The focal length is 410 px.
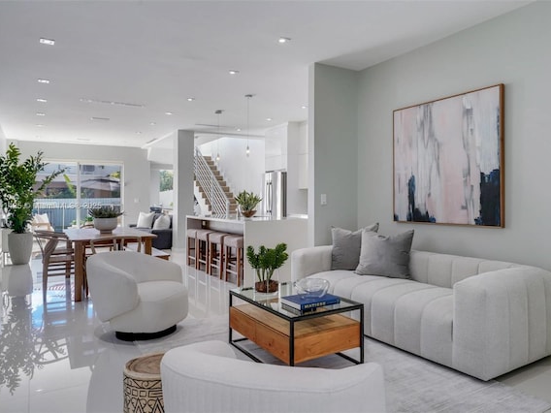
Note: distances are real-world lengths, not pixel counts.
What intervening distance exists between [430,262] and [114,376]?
2850 mm

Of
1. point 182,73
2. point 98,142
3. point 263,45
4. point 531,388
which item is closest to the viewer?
point 531,388

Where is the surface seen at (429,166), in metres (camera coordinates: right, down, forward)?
(1.61, -0.42, 4.23)

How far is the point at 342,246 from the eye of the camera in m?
4.40

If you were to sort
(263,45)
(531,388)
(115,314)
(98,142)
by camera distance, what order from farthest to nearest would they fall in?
(98,142) → (263,45) → (115,314) → (531,388)

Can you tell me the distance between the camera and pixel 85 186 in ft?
40.3

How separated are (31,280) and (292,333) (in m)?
5.41

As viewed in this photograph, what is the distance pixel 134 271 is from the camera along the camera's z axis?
161 inches

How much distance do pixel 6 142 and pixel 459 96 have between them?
11.3 m

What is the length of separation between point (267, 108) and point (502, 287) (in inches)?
209

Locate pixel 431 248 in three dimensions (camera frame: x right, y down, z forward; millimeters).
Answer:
(1654, 448, 4294)

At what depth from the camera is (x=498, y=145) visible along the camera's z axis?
360 cm

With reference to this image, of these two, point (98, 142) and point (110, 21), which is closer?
point (110, 21)

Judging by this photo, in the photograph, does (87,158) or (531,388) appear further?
(87,158)

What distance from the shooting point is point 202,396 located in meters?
1.20

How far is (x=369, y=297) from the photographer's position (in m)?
3.51

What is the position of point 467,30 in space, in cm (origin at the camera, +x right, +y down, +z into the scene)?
(185, -170, 390)

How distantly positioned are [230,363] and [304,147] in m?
7.52

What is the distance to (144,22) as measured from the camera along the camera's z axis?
3.75 metres

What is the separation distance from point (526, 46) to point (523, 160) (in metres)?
0.97

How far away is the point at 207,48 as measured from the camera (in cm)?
439

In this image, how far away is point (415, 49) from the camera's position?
4.45 m

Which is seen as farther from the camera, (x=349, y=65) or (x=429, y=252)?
(x=349, y=65)
